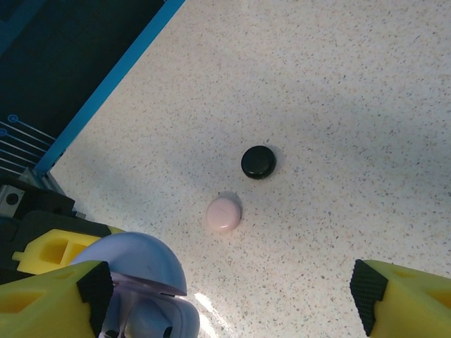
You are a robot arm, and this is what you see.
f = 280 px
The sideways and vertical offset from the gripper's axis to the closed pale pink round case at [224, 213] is 0.005 m left and 0.142 m down.
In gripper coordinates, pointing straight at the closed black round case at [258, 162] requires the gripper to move down.
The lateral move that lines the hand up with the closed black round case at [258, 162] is 0.042 m right.
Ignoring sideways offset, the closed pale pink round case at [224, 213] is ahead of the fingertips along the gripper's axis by 0.239 m.
